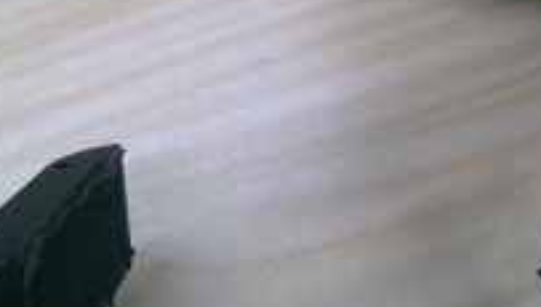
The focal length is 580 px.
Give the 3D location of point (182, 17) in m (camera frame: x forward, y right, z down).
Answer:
(0.136, -0.020, -0.032)

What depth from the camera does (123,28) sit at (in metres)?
0.134

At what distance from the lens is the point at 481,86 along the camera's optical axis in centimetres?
13.3

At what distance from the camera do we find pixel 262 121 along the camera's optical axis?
0.412 ft

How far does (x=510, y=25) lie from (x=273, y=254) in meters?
0.084

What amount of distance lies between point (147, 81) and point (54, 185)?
55 mm

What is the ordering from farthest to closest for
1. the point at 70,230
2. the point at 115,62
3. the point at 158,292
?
the point at 115,62 → the point at 158,292 → the point at 70,230

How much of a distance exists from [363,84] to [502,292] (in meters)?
0.053

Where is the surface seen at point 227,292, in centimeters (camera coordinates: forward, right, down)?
(11.0, -0.8, 2.6)

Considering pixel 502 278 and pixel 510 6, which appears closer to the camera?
pixel 502 278

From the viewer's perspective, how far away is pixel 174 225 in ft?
0.377

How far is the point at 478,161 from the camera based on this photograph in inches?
4.92

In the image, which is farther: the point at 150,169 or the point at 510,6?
the point at 510,6

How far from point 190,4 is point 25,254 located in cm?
8.9

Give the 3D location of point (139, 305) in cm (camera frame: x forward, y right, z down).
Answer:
(10.8, -2.4, 2.8)

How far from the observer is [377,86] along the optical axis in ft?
0.432

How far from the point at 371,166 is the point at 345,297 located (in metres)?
0.028

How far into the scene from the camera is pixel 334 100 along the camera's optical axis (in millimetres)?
129

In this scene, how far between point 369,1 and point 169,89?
0.177ft

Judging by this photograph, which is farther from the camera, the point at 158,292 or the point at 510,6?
the point at 510,6

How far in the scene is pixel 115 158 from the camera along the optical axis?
87 millimetres

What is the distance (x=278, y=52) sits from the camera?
13.4cm

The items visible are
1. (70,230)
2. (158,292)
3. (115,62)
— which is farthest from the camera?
(115,62)
